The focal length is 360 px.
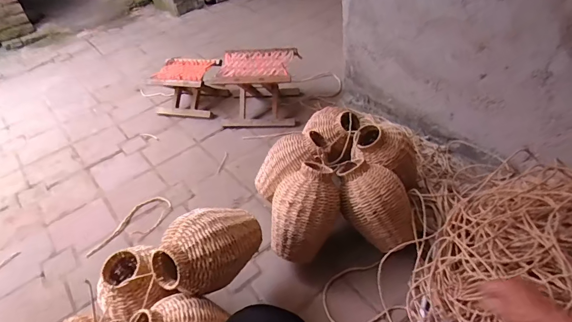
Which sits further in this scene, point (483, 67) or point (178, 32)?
point (178, 32)

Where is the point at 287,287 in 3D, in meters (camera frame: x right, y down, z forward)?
(0.003, 0.345, 0.984)

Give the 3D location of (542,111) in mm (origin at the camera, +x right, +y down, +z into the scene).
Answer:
(752, -146, 1059)

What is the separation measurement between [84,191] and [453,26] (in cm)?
140.7

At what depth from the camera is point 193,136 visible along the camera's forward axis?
1565 mm

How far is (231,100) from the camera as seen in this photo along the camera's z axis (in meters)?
1.793

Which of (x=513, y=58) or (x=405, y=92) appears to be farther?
(x=405, y=92)

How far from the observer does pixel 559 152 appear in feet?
3.450

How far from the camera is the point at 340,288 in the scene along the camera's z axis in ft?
3.173

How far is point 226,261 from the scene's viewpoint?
0.738 meters

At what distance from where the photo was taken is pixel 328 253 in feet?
3.619

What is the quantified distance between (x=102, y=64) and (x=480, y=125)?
2.204 metres

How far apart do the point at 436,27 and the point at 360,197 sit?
2.030ft

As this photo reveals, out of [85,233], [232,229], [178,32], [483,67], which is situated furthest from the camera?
[178,32]

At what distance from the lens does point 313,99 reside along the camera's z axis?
170.8 centimetres

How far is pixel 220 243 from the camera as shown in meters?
0.738

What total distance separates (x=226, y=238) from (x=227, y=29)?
2091 millimetres

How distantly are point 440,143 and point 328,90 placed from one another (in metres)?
0.646

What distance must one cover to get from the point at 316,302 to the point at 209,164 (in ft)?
2.313

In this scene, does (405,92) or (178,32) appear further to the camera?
(178,32)

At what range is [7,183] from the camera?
1454mm

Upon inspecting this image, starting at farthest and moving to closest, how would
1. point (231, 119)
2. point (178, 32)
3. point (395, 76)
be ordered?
point (178, 32), point (231, 119), point (395, 76)

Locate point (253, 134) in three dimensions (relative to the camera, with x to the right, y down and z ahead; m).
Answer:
(-0.137, -0.115, 1.542)
